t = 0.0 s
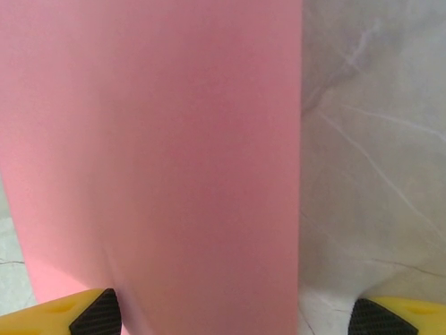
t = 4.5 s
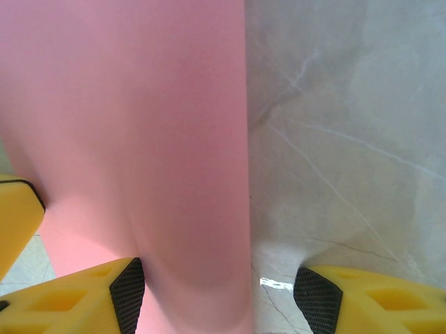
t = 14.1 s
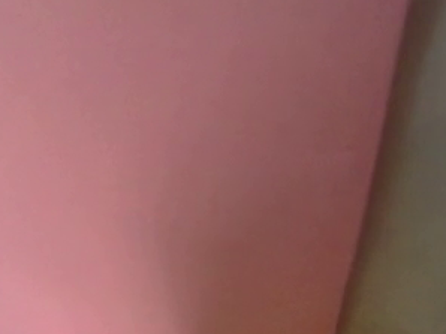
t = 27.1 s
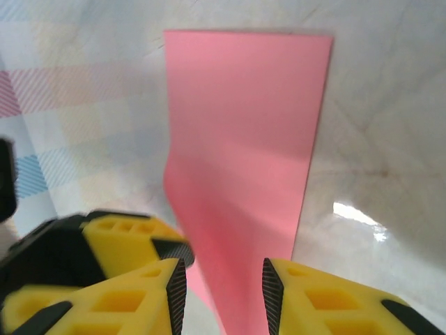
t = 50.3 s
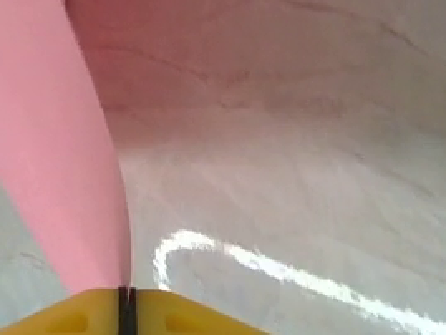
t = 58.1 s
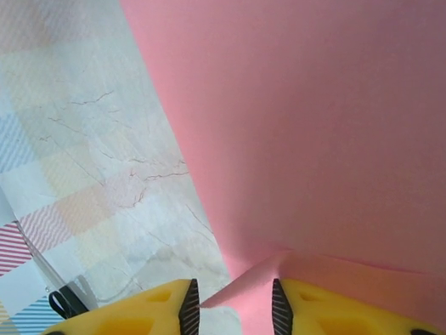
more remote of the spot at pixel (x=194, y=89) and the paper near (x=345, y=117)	The spot at pixel (x=194, y=89).
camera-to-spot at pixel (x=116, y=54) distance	0.105 m.
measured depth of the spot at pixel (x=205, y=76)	0.080 m.
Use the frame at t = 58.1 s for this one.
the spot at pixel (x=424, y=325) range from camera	0.063 m.
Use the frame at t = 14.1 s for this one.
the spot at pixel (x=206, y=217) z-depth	0.074 m.
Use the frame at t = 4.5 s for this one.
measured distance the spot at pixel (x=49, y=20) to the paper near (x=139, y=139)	0.033 m.
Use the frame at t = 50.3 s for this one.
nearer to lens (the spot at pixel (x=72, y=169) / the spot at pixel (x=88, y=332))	The spot at pixel (x=88, y=332).
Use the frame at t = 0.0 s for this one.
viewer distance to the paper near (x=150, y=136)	0.081 m.
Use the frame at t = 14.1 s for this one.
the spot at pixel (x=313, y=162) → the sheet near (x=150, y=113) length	0.022 m.
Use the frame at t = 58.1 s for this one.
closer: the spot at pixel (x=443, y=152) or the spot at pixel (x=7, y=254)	The spot at pixel (x=443, y=152).
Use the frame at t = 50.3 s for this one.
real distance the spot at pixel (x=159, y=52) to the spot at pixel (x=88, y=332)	0.066 m.
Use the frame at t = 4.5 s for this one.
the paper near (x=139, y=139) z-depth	0.067 m.
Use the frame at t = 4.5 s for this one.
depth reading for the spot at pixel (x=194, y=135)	0.065 m.
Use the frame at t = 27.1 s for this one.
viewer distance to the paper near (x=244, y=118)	0.125 m.
